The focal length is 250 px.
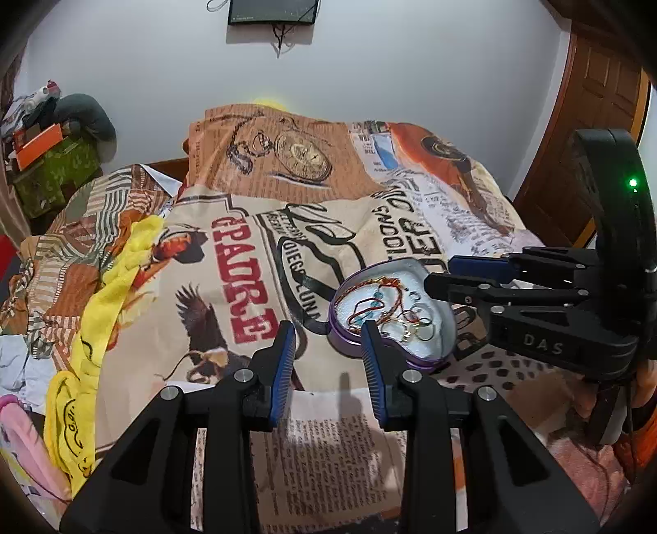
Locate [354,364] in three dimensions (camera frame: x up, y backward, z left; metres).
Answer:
(-0.077, -0.184, -0.019)

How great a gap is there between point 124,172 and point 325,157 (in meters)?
0.683

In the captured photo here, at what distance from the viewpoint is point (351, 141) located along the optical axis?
0.632m

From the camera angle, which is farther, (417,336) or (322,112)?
(322,112)

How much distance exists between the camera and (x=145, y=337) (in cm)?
16.4

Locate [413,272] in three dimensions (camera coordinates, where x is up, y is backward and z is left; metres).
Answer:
(-0.007, -0.217, -0.075)

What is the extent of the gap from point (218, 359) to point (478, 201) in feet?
2.020

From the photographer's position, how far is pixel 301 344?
0.626ft

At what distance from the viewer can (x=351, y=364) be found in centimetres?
18.3

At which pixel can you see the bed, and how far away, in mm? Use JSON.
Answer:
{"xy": [255, 247], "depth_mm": 228}

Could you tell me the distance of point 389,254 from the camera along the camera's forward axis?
0.261m

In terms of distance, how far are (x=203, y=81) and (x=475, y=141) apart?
5.712 ft

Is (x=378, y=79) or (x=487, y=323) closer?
(x=487, y=323)

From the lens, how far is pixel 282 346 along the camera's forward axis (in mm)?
98

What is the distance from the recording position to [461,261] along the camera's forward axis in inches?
6.96

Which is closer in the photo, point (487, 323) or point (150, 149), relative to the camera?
point (487, 323)

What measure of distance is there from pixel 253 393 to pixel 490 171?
218.3cm

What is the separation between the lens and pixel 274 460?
0.381 ft
